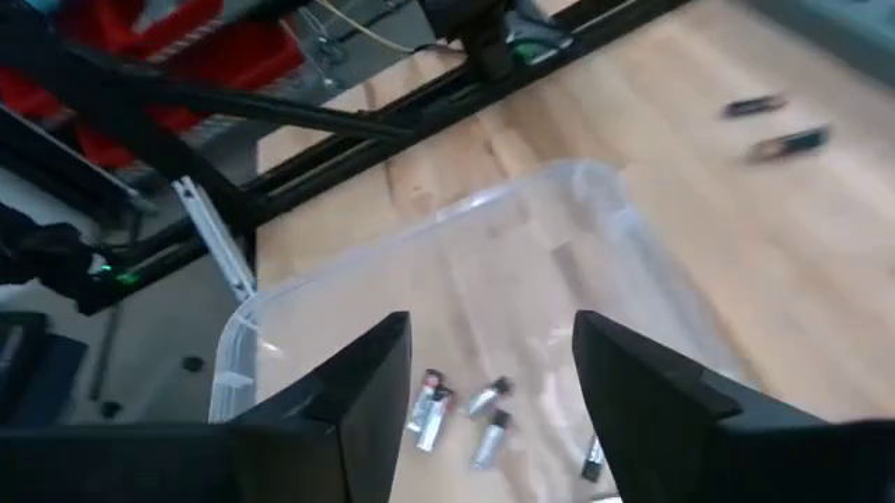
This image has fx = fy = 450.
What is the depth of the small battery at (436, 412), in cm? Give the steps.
Real size ≈ 5.0 cm
Edge pixels: (423, 450), (446, 388)
Apparent size = sqrt((446 - 423)^2 + (450 - 388)^2) = 66 px
Distance = focal length * real size / apparent size = 450 * 5.0 / 66 = 34.1 cm
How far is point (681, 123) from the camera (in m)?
0.422
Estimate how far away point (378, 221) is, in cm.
51.4
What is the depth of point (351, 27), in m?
2.731
